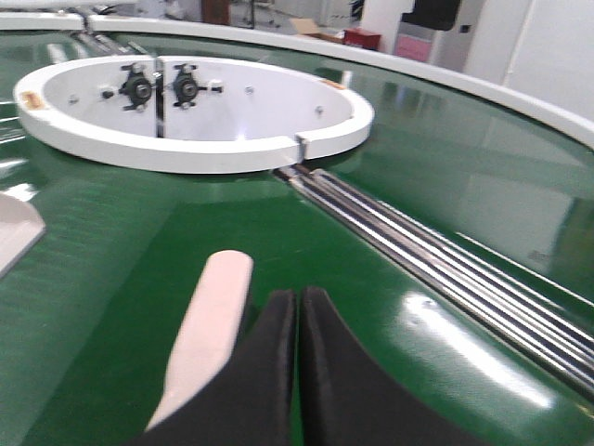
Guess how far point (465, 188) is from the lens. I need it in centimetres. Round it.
Approx. 73 cm
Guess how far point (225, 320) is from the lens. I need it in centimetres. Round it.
Approx. 32 cm
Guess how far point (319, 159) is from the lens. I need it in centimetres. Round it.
Approx. 76 cm
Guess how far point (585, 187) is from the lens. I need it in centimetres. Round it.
Approx. 80 cm
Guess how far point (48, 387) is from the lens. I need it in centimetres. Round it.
Approx. 32 cm
